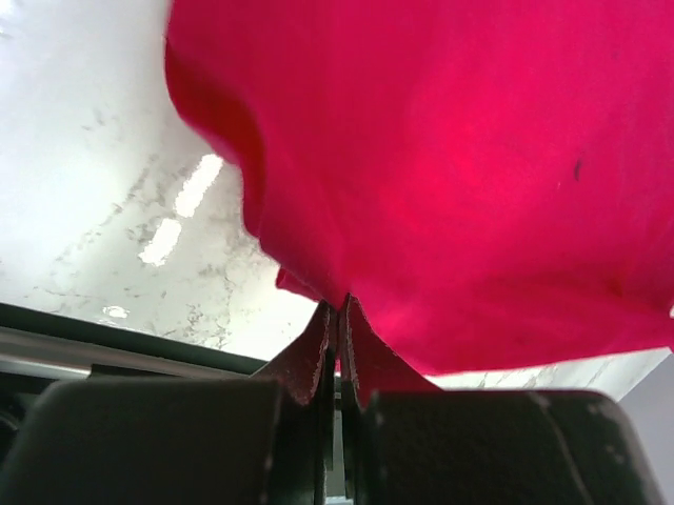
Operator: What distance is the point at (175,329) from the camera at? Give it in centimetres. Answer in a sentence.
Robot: The point at (175,329) lies at roughly 23.0cm from the camera.
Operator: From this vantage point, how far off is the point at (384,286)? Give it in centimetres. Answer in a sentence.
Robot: The estimated depth of the point at (384,286) from the camera is 27.4cm.
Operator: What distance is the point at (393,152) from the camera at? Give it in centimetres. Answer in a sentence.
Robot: The camera is separated from the point at (393,152) by 22.2cm.
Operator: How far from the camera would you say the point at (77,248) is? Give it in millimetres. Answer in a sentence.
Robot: Measured from the camera, the point at (77,248) is 182mm away.
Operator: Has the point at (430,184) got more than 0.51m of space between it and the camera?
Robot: No.
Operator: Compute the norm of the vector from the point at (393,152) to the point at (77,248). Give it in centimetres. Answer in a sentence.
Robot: distance from the point at (393,152) to the point at (77,248) is roughly 16.0cm
